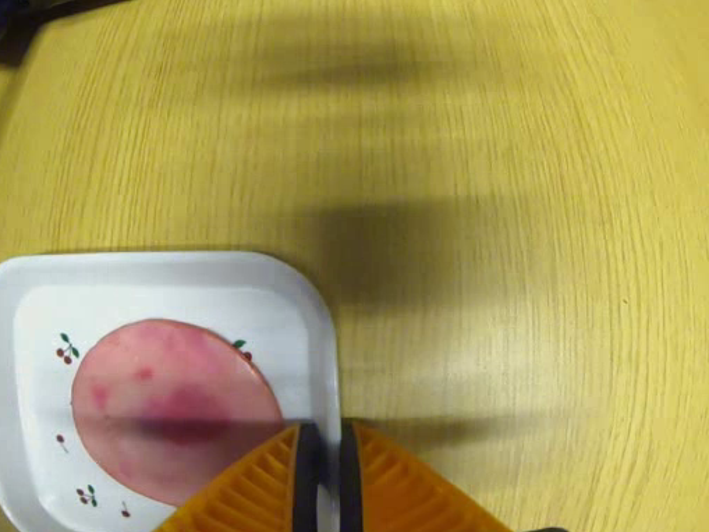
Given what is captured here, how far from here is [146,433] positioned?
5.92 inches

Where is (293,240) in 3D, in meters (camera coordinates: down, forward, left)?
(-0.011, 0.161, 0.022)

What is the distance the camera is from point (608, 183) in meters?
0.158

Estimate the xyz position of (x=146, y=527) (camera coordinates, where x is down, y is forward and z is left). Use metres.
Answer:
(0.132, 0.144, 0.086)

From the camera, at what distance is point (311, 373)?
0.496 feet

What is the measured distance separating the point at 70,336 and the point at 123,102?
0.401 ft

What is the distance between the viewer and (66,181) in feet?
0.555

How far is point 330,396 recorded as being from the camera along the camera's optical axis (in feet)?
0.464

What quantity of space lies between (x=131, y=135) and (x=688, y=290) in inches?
9.93

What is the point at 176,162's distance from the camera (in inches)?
6.55

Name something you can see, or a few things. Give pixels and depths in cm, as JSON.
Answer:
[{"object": "food", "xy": [165, 401], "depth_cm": 15.2}, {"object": "plate", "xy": [11, 339], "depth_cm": 15.8}]

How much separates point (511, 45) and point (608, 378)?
0.540ft

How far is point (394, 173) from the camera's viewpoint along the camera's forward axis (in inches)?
6.38

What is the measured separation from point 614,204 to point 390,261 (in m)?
0.095

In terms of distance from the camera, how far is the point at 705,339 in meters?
0.148
